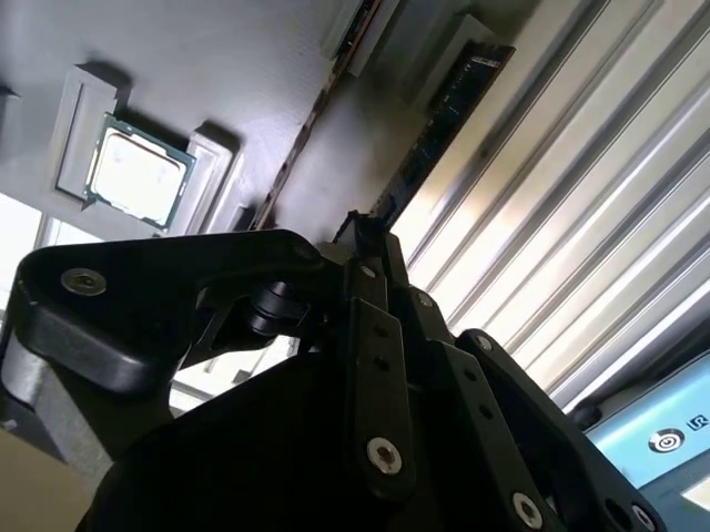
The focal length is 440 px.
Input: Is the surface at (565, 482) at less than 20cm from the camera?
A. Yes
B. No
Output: A
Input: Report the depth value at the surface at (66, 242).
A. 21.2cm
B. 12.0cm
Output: A
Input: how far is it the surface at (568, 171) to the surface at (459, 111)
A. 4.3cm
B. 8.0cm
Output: B
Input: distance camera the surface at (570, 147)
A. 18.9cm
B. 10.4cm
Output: A
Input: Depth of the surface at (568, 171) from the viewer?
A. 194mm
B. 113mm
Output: A
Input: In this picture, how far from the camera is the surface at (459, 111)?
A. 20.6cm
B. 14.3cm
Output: B
